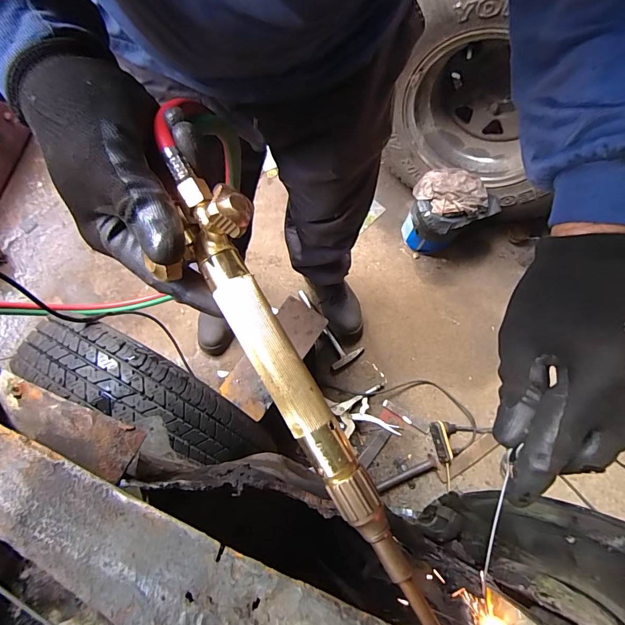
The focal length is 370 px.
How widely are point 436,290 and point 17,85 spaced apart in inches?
47.43

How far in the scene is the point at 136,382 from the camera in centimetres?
52.2

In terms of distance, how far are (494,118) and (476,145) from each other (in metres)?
0.087

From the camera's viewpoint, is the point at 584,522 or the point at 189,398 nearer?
the point at 584,522

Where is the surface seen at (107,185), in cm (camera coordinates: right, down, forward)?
(-11.0, -6.8, 19.6)

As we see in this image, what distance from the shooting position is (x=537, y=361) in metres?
0.239

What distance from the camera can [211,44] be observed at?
1.111 feet

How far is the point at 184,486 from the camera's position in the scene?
20.5cm

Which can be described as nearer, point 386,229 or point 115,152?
point 115,152

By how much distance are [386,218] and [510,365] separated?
1167 millimetres

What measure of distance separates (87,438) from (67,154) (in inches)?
6.08

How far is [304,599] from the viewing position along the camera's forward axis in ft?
0.386

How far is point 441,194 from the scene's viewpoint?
111.5 centimetres

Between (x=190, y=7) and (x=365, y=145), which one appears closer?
(x=190, y=7)

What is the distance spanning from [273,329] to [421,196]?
1044 millimetres

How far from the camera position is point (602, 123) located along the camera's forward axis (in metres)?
0.231

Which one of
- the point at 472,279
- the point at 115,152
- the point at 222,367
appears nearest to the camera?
the point at 115,152

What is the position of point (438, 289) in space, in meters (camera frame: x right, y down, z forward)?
(0.415, -0.073, 1.264)

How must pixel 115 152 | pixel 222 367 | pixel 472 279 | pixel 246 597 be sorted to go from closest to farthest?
pixel 246 597 < pixel 115 152 < pixel 222 367 < pixel 472 279

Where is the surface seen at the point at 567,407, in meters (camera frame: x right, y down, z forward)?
(0.142, 0.054, 0.213)

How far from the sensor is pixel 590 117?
0.236 meters

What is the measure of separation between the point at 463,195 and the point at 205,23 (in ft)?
3.131

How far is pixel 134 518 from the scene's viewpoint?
0.129m
